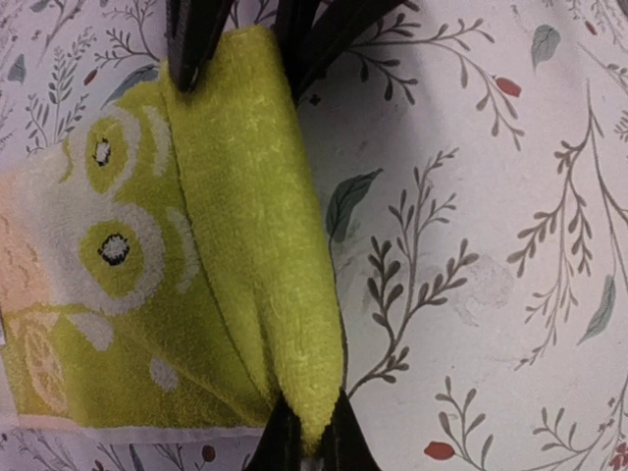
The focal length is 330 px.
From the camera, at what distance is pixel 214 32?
71 millimetres

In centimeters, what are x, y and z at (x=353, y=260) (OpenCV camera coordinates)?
(1.3, 0.9, 10.4)

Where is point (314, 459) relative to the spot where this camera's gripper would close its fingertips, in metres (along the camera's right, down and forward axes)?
(0.000, 0.005, -0.023)

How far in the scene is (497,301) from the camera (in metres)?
0.10

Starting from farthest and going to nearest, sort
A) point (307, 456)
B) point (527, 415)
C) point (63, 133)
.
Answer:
point (63, 133), point (527, 415), point (307, 456)

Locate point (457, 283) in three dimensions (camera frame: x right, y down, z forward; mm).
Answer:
(46, 17, 99)

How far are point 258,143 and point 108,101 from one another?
0.315ft

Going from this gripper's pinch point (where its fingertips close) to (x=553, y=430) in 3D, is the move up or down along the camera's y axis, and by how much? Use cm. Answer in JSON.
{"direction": "down", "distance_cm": 2.3}

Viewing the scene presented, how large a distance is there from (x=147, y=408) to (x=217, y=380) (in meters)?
0.04

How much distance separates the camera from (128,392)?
100mm

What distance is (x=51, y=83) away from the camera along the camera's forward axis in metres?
0.13

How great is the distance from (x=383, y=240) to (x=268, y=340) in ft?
0.15

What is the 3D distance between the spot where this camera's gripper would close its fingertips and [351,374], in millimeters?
15

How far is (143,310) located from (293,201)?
6.1cm

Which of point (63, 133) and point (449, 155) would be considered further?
point (63, 133)

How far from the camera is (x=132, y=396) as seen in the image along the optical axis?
100 millimetres

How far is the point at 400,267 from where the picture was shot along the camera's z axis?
4.00 inches

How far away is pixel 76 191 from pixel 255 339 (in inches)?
3.29

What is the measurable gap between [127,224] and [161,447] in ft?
0.30

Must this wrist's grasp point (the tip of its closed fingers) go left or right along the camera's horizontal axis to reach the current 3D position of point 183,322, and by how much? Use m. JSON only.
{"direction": "left", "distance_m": 0.040}

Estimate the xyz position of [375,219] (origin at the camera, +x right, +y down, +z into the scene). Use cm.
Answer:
(2.0, -0.4, 10.4)

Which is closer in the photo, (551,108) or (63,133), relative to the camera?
(551,108)

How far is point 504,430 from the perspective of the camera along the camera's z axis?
0.09m

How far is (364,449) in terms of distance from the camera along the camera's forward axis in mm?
61

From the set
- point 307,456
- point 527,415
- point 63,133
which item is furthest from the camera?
point 63,133

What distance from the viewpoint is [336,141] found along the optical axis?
0.355 ft

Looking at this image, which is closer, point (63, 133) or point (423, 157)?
point (423, 157)
